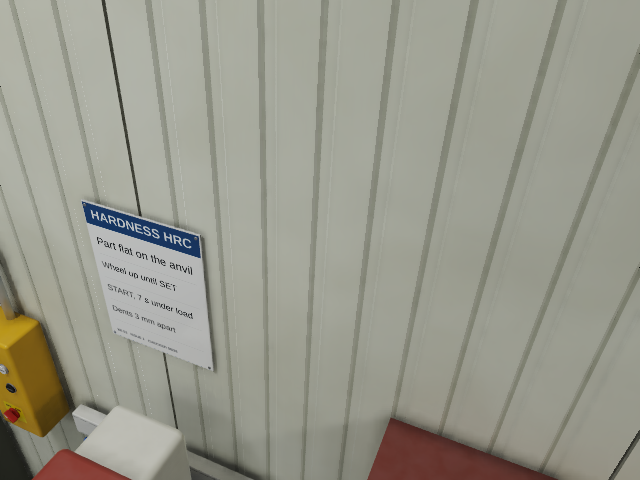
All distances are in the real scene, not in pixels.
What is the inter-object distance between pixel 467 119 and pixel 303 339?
58.0 centimetres

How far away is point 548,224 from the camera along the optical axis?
30.92 inches

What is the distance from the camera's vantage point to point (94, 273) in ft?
4.263

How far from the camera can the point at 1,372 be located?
1.499 metres

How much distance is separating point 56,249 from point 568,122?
1.148 meters

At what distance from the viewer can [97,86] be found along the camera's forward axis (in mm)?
987

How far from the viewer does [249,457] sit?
1465mm

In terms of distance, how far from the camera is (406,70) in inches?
29.51

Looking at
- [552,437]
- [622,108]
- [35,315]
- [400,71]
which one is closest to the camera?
[622,108]

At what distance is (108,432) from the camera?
4.054 feet

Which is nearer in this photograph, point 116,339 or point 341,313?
point 341,313

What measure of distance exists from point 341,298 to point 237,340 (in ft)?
1.045

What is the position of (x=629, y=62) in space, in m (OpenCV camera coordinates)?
(0.366, -0.210, 0.641)

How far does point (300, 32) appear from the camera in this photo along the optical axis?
0.781 meters

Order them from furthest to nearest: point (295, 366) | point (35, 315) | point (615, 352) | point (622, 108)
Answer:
point (35, 315) → point (295, 366) → point (615, 352) → point (622, 108)

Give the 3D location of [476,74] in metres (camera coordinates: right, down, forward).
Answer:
(0.208, -0.220, 0.719)

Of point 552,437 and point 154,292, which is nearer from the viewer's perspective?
point 552,437

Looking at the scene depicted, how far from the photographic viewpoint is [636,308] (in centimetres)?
80.3

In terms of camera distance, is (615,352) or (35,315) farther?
(35,315)

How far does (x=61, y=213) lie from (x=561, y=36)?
41.87 inches

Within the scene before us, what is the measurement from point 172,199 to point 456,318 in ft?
1.913

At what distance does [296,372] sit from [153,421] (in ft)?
1.216

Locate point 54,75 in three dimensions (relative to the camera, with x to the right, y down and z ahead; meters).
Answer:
(-0.497, -0.308, 1.014)
